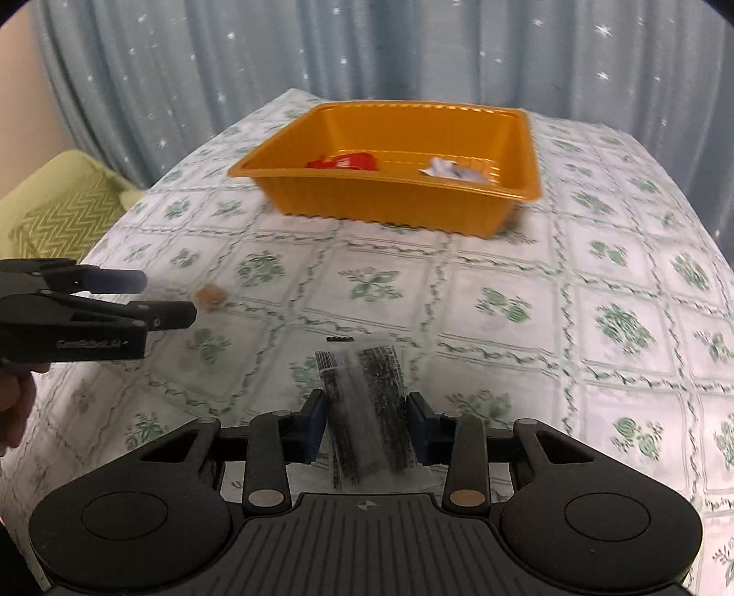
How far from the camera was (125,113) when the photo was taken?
0.833 meters

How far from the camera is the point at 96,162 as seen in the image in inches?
35.41

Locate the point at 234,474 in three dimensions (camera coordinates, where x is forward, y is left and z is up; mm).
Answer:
(169, 74, -89)

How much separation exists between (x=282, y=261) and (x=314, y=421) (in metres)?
0.212

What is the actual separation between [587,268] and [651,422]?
0.139 m

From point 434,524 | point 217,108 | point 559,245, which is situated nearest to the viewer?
point 434,524

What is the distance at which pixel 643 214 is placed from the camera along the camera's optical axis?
281 millimetres

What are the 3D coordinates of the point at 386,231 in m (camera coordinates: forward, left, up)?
(0.299, -0.018, 0.075)

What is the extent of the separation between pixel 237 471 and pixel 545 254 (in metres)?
0.278

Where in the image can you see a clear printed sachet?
[362,404]

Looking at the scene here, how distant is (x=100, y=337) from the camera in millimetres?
125

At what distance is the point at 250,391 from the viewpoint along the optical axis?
0.690 feet

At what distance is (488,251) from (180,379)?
261mm

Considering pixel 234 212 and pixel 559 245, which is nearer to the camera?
pixel 559 245

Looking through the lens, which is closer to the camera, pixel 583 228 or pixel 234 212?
pixel 583 228

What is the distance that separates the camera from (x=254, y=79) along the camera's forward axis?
67.6 cm

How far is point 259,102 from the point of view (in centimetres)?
73.0

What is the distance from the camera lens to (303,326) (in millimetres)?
241
